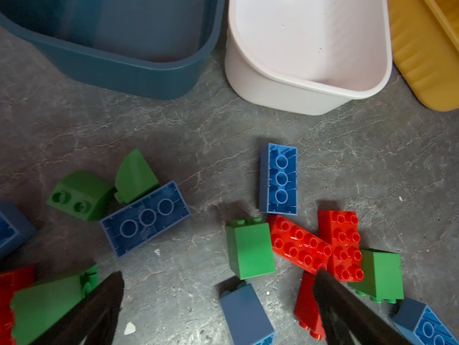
Measured from the gripper's fingertips, the closer of the white tub located at (x=309, y=51) and the yellow tub located at (x=443, y=32) is the white tub.
Moving the blue brick located at (x=143, y=219) over to the yellow tub located at (x=443, y=32) requires a horizontal shift in the frame to the right.
the white tub located at (x=309, y=51) is the destination; in depth from the camera, the blue brick located at (x=143, y=219) goes farther
Sliding the yellow tub located at (x=443, y=32) over to the blue brick located at (x=143, y=219) would move it in the image in this vertical direction: down.
